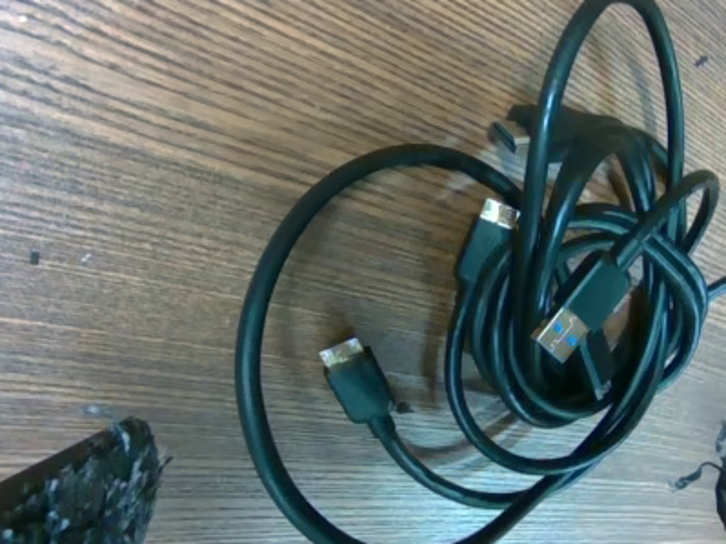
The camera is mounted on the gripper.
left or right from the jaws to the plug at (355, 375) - Left
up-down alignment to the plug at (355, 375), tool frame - Down: 4 centimetres
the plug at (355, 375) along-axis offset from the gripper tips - 7 centimetres
